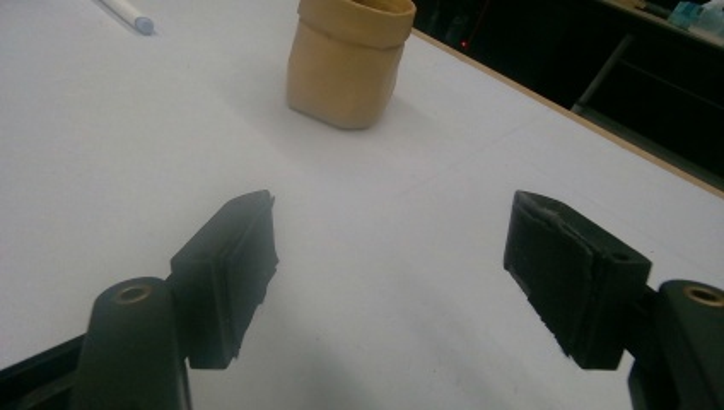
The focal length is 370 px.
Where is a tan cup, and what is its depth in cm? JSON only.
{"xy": [352, 31], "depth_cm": 20.5}
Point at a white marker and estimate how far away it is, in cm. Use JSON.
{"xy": [142, 21], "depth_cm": 27.4}
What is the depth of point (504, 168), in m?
0.270
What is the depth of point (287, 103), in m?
0.256
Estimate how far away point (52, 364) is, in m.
0.056
